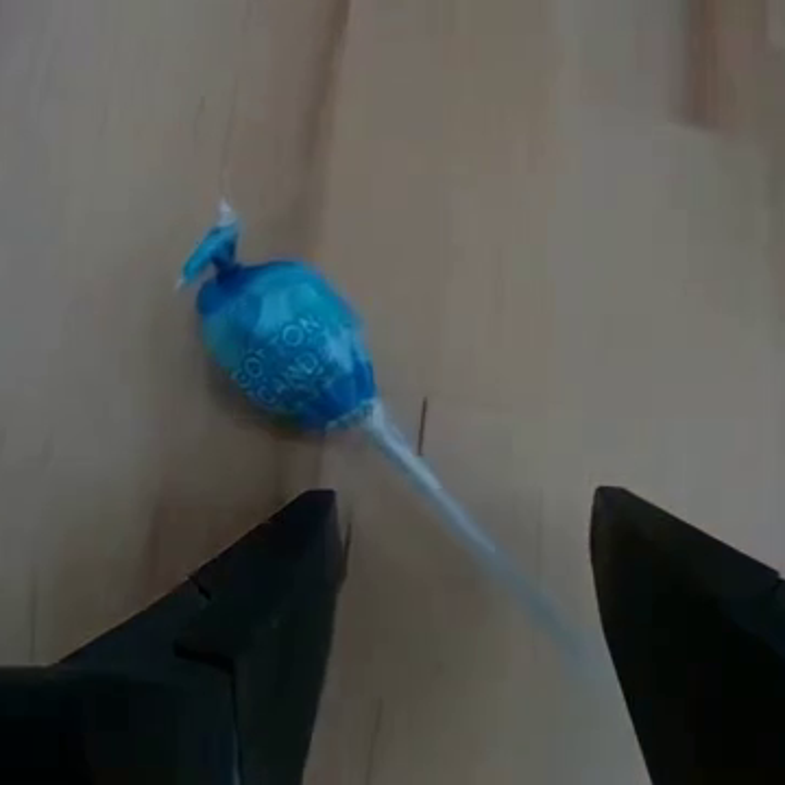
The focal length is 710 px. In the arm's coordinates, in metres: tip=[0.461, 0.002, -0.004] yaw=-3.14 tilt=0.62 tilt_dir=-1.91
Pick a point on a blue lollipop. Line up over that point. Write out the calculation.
Blue lollipop: pixel (284, 349)
Where the gripper would land: (442, 516)
Error right in the picture ≈ -0.027 m
Error up in the picture ≈ 0.021 m
Picture right, in the arm's axes = (cos(yaw), sin(yaw)) = (cos(-3.14), sin(-3.14)) = (-1.000, -0.002)
Picture up, in the arm's axes = (-sin(yaw), cos(yaw)) = (0.002, -1.000)
Move = error right × picture right + error up × picture up = -0.027 × (-1.000, -0.002) + 0.021 × (0.002, -1.000) = (0.027, -0.021) m
New position = tip + move = (0.461, 0.002) + (0.027, -0.021) = (0.488, -0.019) m
Length of the move = √(0.027² + (-0.021)²) = 0.034 m
Lined up already (within 0.02 m)? 0.034 ≥ 0.02, so no
